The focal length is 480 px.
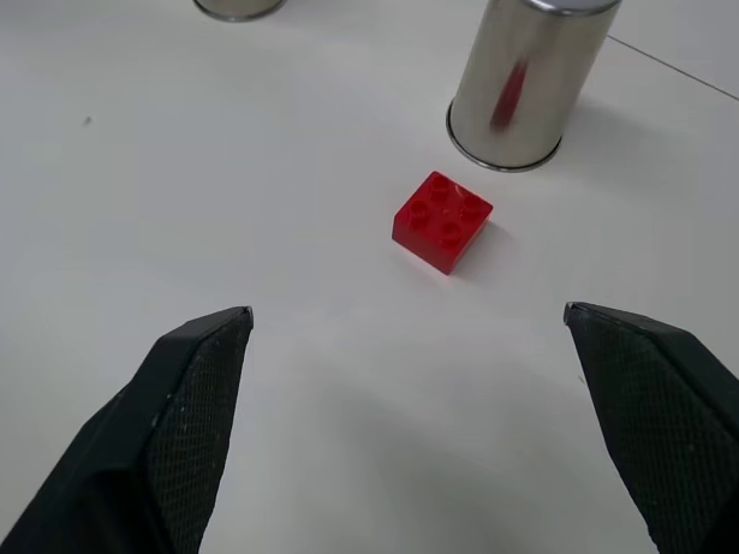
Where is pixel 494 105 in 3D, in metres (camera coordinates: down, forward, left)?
(-0.077, 0.211, -0.056)

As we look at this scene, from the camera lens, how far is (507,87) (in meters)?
0.201

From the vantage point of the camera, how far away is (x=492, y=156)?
0.770 ft

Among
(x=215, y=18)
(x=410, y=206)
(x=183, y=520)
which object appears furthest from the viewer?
(x=215, y=18)

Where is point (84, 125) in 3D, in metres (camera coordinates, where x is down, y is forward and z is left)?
(-0.079, 0.243, 0.149)

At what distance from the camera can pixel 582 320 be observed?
0.099m

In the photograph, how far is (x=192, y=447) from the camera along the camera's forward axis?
69 mm

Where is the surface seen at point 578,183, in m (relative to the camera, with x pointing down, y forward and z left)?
(-0.047, 0.239, -0.105)

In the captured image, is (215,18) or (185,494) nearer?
(185,494)

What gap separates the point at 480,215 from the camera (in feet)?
0.666

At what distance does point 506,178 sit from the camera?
0.239 metres

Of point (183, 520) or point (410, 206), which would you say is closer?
point (183, 520)

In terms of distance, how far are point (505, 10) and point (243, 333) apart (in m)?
0.159

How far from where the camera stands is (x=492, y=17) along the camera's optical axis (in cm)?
18.8

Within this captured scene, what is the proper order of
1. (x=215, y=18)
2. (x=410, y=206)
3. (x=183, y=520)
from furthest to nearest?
(x=215, y=18) → (x=410, y=206) → (x=183, y=520)

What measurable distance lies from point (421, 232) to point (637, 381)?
0.130m

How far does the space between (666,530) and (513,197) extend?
0.600 ft

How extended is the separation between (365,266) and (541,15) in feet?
0.390

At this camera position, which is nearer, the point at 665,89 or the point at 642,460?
the point at 642,460

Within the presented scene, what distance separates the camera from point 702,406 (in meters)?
0.064

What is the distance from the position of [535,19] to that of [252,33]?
17.2 cm

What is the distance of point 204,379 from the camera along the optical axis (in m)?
0.074

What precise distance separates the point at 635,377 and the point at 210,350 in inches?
2.77
